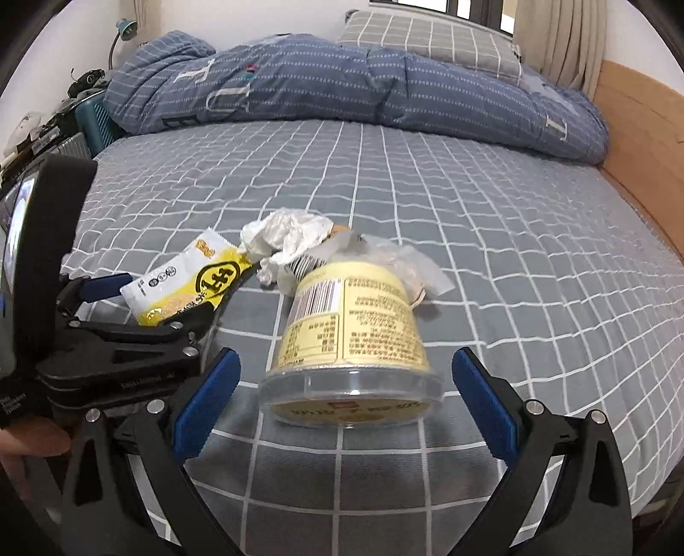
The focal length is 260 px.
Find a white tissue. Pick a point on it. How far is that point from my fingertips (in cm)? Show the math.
Where the fingertips would meet: pixel (350, 351), depth ≈ 12.9 cm
White tissue: pixel (288, 232), depth ≈ 19.9 cm
Forward = object depth − fingertip depth = 19.9 − 12.9 = 7.0 cm
Right of the fingertips ≈ -4.7 cm
Down from the fingertips ≈ -7.2 cm
Straight-line distance = √(forward² + right² + down²) = √(7.0² + (-4.7)² + (-7.2)²) = 11.1 cm
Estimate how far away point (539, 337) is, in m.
0.183
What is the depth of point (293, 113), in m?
0.568
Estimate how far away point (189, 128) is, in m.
0.591
